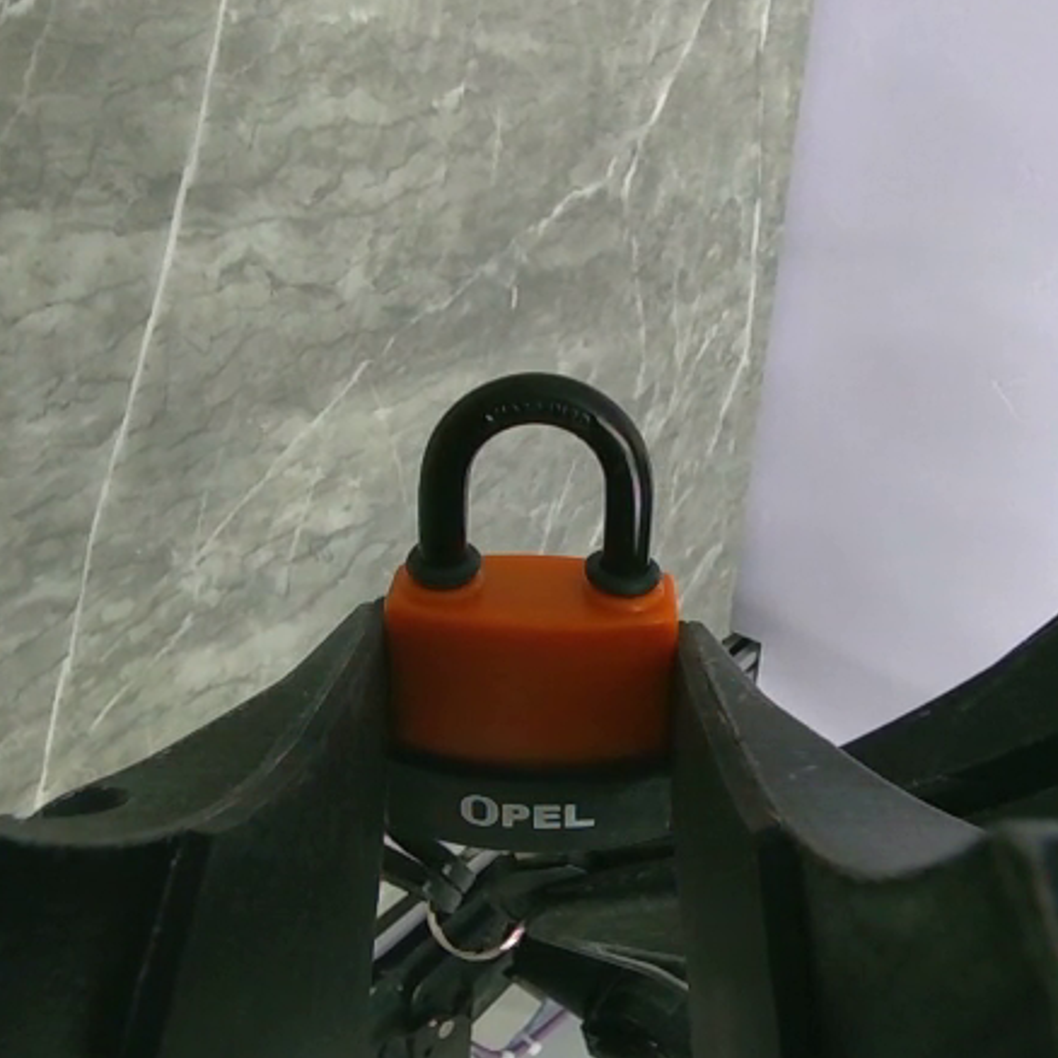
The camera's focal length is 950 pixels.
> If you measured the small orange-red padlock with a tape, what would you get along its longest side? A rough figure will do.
around 7 cm
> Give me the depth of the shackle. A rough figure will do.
around 12 cm
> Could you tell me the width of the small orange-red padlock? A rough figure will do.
around 4 cm
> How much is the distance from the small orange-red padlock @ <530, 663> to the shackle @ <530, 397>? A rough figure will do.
around 4 cm
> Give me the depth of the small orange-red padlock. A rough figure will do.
around 13 cm
